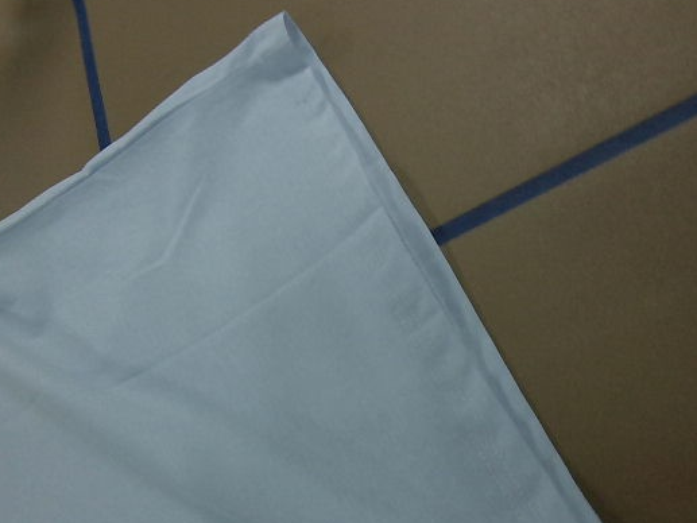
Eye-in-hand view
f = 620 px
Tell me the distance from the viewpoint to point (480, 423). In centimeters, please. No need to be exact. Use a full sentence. Looking through the camera, point (480, 423) is about 27 cm away.
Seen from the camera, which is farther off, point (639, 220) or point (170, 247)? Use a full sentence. Measured from the camera, the farther of point (639, 220) and point (170, 247) is point (170, 247).
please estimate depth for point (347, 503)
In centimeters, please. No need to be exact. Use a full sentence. Looking through the camera, point (347, 503) is about 28 cm away.
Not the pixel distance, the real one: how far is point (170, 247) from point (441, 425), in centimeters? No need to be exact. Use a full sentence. The segment joining point (170, 247) and point (441, 425) has a length of 20 cm.
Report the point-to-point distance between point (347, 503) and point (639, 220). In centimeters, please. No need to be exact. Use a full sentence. As the crow flies, point (347, 503) to point (639, 220) is 18 cm.
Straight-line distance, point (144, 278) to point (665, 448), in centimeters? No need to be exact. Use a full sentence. The distance of point (144, 278) from point (665, 448) is about 29 cm.
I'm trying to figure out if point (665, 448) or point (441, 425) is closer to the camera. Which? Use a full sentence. Point (665, 448) and point (441, 425) differ in depth, and the closer of them is point (665, 448).
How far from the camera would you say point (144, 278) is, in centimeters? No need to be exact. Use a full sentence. The range from the camera to point (144, 278) is 38 cm.
